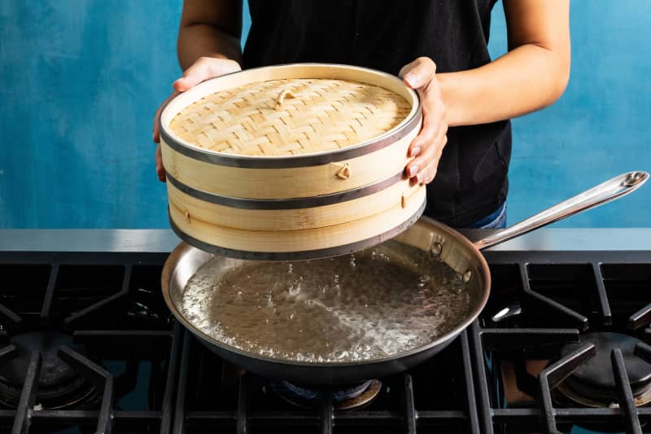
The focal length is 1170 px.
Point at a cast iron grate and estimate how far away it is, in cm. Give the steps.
Pixel: (268, 413)
Endpoints: (178, 398), (474, 401)
Apparent span = √((474 − 178)² + (401 − 398)²) = 296 px
True span ≈ 28.6 cm
Distance from the camera = focal length × true span ÷ apparent span = 1170 × 28.6 ÷ 296 = 113.0 cm
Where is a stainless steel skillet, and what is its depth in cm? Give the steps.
Pixel: (412, 237)
Endpoints: (203, 341), (646, 178)
Apparent span = √((646 − 203)² + (341 − 178)²) = 472 px
True span ≈ 48.6 cm
Distance from the camera = focal length × true span ÷ apparent span = 1170 × 48.6 ÷ 472 = 120.5 cm
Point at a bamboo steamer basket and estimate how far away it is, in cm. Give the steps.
Pixel: (292, 161)
Endpoints: (168, 171), (407, 151)
Apparent span = √((407 − 168)² + (171 − 151)²) = 240 px
True span ≈ 20.6 cm
Distance from the camera = focal length × true span ÷ apparent span = 1170 × 20.6 ÷ 240 = 100.4 cm
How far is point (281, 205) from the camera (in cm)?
97.2
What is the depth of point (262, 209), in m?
0.98
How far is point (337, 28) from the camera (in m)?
1.47
